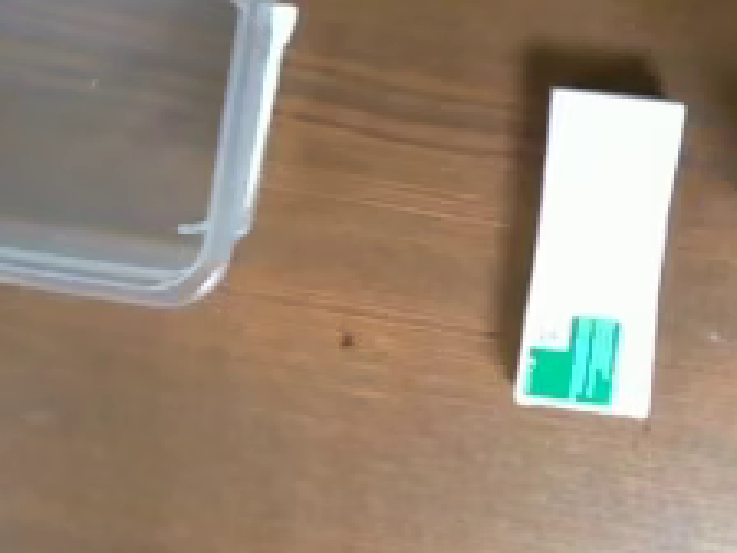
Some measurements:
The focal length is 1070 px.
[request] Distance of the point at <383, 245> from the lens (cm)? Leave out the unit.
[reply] 44.0
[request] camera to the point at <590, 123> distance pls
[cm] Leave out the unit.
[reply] 39.9
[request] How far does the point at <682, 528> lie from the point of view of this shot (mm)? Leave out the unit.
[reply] 441
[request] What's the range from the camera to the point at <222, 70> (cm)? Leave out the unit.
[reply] 43.9
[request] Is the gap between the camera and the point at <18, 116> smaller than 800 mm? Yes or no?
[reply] yes
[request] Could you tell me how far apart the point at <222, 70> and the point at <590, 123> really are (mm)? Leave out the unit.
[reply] 152
